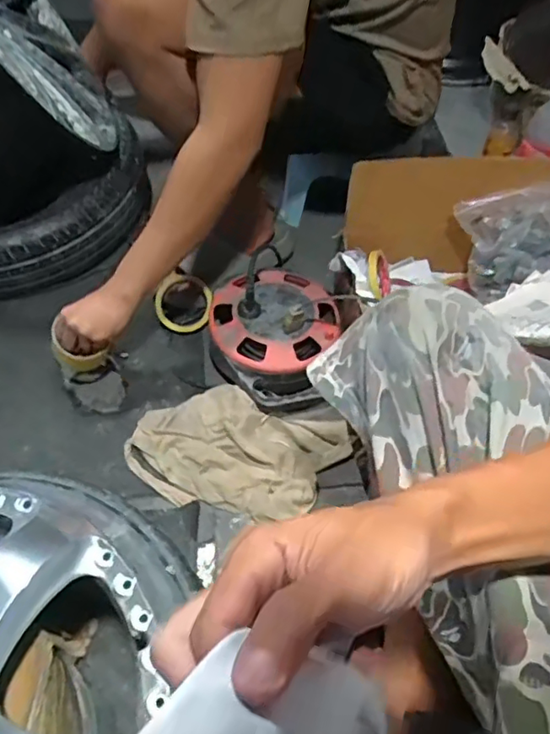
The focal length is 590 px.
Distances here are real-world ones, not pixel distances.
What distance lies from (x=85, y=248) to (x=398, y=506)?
89.0cm

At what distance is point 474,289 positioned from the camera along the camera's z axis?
0.936m

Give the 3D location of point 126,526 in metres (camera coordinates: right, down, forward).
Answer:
(-0.160, 0.172, 0.631)

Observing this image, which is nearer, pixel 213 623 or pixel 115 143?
pixel 213 623

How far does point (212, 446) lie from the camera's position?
0.835 meters

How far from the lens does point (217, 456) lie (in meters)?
0.831

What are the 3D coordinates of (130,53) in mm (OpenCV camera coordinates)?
(-176, -381, 713)

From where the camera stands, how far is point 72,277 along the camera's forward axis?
1053mm

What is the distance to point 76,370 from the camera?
3.097ft

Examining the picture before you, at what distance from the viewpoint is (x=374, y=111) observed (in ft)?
2.828

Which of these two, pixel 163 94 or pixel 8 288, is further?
pixel 8 288

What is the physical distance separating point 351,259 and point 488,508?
0.572 m

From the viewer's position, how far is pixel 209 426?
846 mm

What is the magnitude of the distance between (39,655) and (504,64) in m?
1.203

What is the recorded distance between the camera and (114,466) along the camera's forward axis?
32.95 inches

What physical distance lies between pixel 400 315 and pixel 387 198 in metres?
0.533

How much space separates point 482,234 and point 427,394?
56.6 cm

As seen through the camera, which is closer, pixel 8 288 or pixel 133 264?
pixel 133 264

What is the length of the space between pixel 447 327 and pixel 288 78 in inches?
20.35

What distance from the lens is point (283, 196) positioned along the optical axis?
1145 mm

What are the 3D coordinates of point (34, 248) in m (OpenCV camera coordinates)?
(-0.404, -0.199, 0.984)

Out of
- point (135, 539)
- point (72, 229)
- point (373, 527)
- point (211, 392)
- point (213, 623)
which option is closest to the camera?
point (213, 623)

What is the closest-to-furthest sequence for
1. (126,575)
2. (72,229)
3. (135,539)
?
(126,575) → (135,539) → (72,229)
